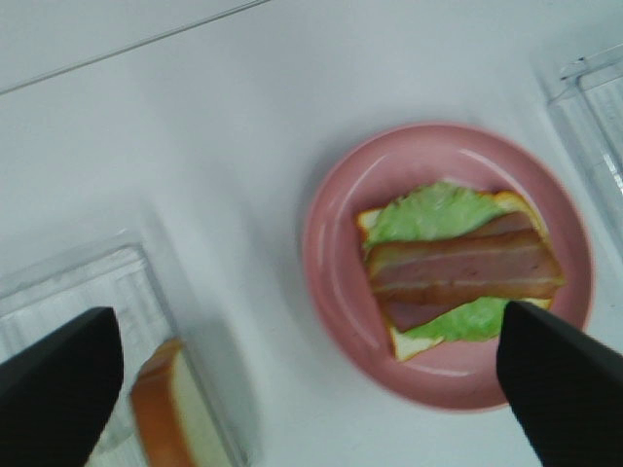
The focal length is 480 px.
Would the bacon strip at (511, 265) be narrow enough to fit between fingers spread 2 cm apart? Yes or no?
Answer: No
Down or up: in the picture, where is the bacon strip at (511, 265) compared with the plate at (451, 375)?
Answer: Up
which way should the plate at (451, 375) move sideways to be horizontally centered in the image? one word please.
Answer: Left
